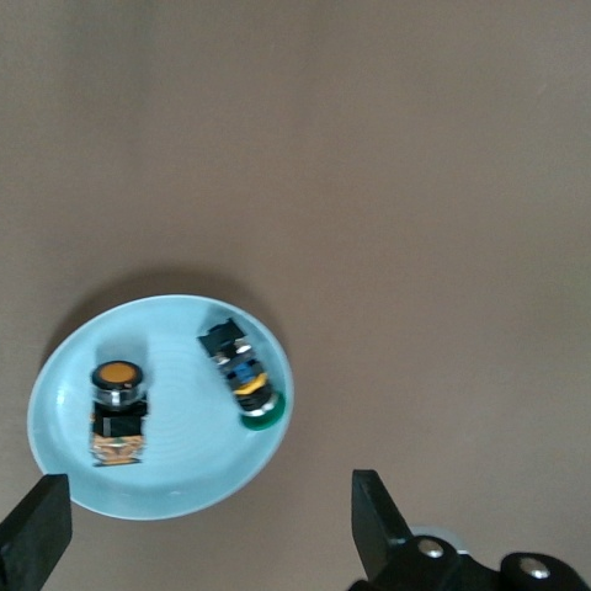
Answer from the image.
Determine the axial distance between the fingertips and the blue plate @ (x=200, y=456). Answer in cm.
20.9 centimeters
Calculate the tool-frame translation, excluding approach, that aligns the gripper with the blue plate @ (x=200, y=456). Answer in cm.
left by 2.5 centimeters / down by 8.0 centimeters
